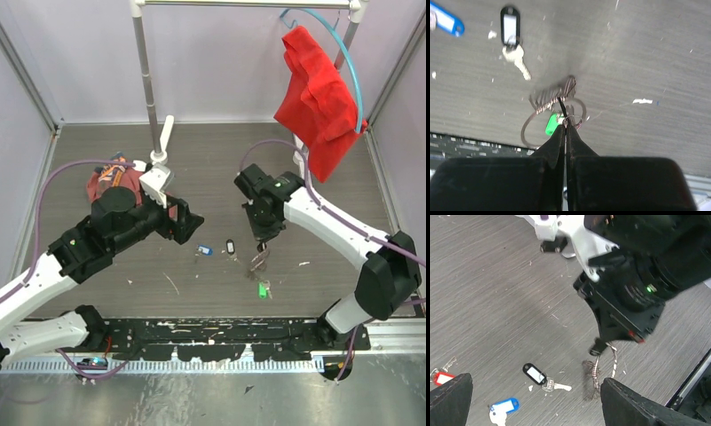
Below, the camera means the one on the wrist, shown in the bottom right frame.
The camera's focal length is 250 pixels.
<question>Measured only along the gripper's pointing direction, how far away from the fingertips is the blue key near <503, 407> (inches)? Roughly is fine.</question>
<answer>4 in</answer>
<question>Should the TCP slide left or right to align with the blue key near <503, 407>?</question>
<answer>left</answer>
